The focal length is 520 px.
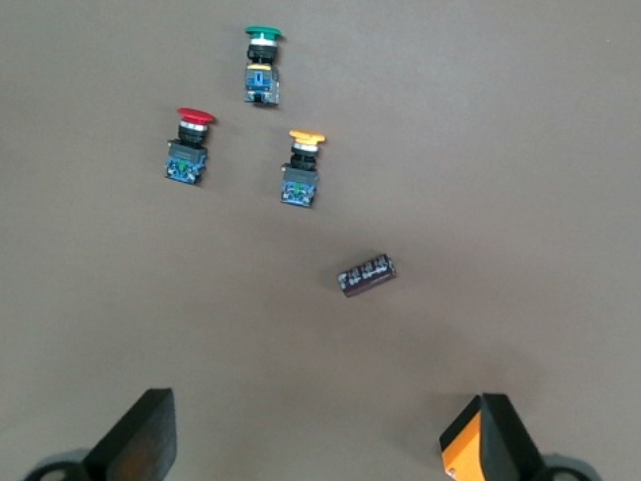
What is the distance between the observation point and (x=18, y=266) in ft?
2.14

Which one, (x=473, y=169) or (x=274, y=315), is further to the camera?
(x=274, y=315)

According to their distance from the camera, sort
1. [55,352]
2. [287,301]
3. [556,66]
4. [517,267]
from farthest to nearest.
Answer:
[55,352]
[287,301]
[517,267]
[556,66]

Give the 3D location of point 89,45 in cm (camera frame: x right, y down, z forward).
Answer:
(-25.3, -21.6, 58.5)

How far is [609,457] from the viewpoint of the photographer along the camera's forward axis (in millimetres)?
620

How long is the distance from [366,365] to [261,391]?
133 millimetres

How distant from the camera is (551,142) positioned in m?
0.55

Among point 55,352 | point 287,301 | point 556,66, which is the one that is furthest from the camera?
point 55,352

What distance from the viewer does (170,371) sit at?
2.163ft

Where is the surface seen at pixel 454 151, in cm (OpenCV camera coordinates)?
(14.9, -9.9, 56.4)

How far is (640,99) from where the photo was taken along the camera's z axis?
1.737 ft

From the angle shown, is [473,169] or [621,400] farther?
[621,400]

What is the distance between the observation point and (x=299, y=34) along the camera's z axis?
55.7 cm

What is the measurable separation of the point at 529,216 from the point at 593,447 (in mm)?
303

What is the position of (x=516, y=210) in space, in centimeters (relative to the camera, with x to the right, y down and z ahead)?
(22.1, -3.3, 57.0)

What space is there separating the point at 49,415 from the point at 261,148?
1.424 feet

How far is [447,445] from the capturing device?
0.61 m

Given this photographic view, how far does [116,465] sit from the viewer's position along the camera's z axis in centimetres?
12.2

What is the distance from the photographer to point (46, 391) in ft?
2.24

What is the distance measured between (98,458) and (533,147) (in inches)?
21.20

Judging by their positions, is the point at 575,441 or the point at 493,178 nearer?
the point at 493,178

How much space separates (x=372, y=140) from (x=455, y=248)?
0.15 m

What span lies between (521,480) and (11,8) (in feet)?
2.23
